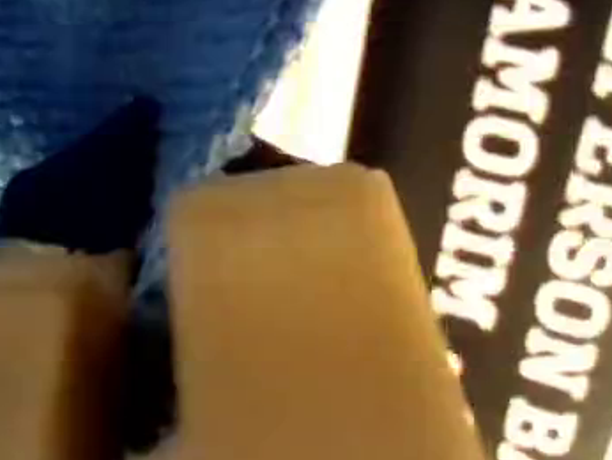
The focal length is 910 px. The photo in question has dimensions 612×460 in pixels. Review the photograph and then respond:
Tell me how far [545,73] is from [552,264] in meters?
0.079

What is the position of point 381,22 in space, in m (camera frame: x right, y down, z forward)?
(0.030, -0.084, 0.370)

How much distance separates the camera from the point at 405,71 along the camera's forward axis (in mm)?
379

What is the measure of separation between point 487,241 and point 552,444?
96mm

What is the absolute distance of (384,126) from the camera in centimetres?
38.8

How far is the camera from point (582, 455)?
0.400m

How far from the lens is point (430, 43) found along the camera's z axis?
373 mm

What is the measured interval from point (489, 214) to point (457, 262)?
0.025 m

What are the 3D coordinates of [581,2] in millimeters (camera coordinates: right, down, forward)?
(105, -87, 350)

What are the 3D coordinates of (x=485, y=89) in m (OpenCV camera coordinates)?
(0.072, -0.057, 0.371)

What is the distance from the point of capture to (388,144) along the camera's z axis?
0.390 m

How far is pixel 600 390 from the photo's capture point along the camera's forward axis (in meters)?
0.390

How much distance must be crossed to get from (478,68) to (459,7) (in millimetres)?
25

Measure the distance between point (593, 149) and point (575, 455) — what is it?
13.6 centimetres

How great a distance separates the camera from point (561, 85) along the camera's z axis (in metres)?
0.361

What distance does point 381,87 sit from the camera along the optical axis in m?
0.383

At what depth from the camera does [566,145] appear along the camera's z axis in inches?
14.44

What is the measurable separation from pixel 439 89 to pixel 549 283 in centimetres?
9.3
